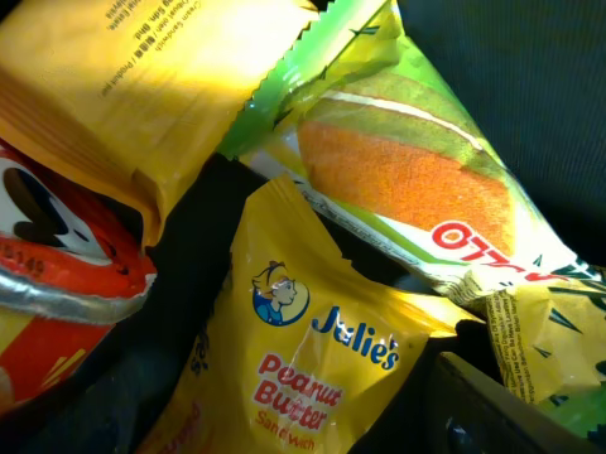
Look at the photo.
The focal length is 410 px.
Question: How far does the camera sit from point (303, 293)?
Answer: Around 8.8 centimeters

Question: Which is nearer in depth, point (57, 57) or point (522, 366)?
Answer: Point (57, 57)

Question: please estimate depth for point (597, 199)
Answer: Around 10.7 centimeters

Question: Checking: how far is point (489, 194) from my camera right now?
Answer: Around 8.7 centimeters

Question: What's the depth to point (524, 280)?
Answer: Around 9.9 centimeters

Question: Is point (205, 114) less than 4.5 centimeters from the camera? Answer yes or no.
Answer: No

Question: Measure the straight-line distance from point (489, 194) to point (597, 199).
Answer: Around 4.2 centimeters

